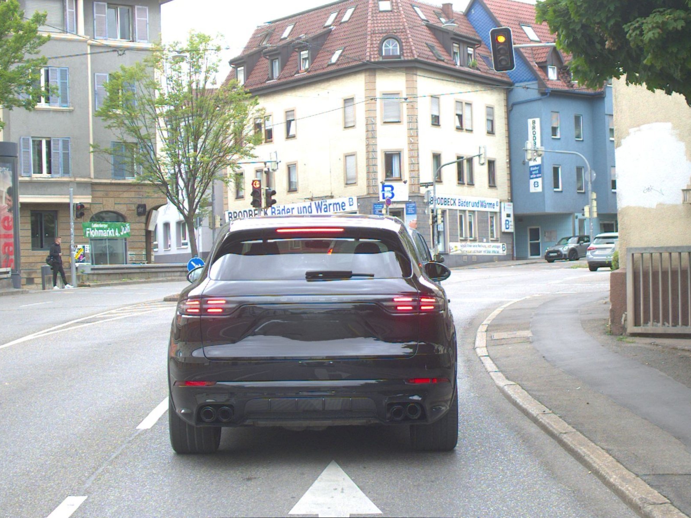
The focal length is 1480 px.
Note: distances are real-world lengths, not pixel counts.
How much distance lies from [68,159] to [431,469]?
59877 millimetres

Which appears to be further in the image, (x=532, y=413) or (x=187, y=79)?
(x=187, y=79)

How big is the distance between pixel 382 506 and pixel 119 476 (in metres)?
1.92

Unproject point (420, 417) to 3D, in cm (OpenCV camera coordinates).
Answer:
(48, 100, 941)

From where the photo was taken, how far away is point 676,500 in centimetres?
800

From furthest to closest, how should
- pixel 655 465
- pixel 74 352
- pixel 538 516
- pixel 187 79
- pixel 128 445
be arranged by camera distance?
1. pixel 187 79
2. pixel 74 352
3. pixel 128 445
4. pixel 655 465
5. pixel 538 516

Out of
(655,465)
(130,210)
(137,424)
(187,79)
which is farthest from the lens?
(130,210)

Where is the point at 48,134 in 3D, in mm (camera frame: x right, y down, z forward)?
(-13498, -5612, 67079)

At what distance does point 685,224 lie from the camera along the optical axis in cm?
1900

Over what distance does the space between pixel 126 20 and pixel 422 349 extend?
68.2 m

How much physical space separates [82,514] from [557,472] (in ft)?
10.1

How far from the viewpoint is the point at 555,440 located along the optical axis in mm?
10936

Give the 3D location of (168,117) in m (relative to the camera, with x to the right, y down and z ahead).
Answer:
(-7.96, -6.33, 66.34)

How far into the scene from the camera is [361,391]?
9160 millimetres

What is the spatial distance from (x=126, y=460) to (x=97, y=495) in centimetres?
126

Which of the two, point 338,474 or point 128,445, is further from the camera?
point 128,445

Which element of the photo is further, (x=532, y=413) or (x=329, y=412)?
(x=532, y=413)

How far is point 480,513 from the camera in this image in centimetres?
831

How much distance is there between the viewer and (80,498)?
28.9 feet

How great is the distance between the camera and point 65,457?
33.6ft

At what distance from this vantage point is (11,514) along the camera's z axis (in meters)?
8.20

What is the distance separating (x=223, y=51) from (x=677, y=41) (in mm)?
51984

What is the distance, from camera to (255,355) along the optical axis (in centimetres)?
925
